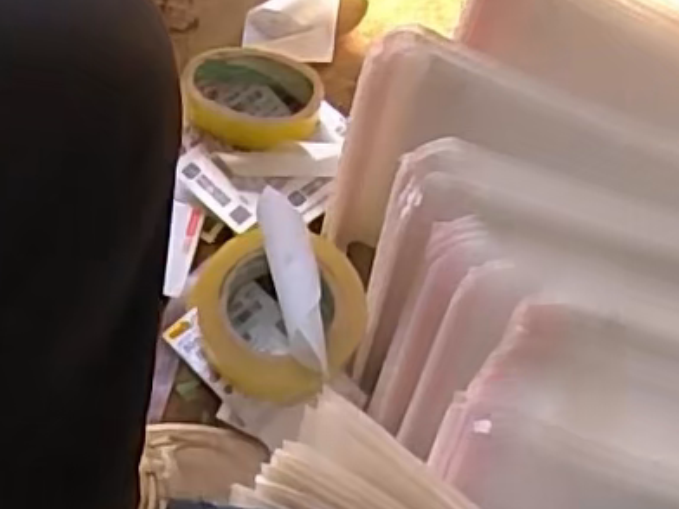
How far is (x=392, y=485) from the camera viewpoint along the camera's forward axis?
20.82 inches

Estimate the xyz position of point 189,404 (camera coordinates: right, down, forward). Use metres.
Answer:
(-0.109, 0.109, 0.720)

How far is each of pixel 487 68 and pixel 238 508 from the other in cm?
33.3

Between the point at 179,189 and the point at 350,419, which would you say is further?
the point at 179,189

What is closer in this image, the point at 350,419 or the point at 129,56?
the point at 129,56

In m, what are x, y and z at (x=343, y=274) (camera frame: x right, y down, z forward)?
(0.003, 0.014, 0.687)

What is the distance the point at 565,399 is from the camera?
0.582m

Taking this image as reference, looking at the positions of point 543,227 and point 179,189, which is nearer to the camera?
point 543,227

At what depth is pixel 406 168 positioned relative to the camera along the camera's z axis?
0.622 metres

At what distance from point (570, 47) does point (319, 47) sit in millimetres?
235

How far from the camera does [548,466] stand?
57.1 centimetres

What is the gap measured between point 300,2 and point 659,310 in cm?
39.9

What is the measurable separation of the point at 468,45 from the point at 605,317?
20.7 centimetres

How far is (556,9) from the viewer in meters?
0.683

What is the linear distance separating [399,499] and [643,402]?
0.163m

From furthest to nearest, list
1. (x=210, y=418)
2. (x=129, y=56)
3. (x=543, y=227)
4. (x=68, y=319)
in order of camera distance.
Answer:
(x=210, y=418)
(x=543, y=227)
(x=68, y=319)
(x=129, y=56)

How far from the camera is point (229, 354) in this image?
0.673 meters

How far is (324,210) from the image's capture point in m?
0.767

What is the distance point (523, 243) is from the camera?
2.012 feet

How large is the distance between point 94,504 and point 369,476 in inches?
6.26

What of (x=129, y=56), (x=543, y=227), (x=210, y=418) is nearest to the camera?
(x=129, y=56)

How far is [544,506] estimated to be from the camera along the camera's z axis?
0.566 meters

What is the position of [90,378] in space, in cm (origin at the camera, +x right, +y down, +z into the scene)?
(-13.6, 6.8, 53.8)
